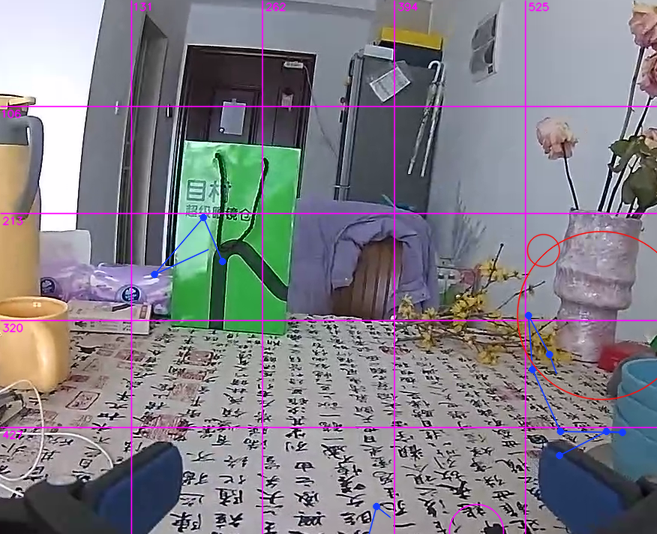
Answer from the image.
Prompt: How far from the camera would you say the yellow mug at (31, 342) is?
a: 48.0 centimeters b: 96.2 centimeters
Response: a

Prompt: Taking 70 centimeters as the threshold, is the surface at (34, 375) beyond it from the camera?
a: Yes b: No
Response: b

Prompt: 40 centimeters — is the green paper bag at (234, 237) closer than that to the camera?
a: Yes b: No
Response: b

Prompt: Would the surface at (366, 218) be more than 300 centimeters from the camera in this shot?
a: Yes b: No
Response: b

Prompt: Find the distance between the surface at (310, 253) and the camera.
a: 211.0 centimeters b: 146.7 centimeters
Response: b

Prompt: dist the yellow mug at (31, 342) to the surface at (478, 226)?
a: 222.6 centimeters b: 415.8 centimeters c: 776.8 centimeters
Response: a

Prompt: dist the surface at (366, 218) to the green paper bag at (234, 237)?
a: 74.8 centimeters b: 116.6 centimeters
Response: a

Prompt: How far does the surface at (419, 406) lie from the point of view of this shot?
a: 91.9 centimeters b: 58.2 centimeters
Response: b

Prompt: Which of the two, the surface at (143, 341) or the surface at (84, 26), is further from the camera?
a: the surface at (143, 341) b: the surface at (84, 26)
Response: b

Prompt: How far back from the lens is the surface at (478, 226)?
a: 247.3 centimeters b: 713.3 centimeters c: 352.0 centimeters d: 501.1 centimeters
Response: a

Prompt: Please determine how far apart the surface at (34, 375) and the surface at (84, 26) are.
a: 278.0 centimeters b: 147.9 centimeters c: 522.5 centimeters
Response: a

